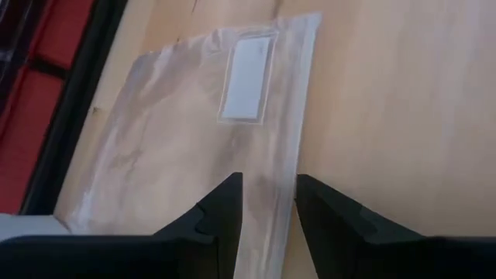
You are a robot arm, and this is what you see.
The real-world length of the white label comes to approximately 0.044m.
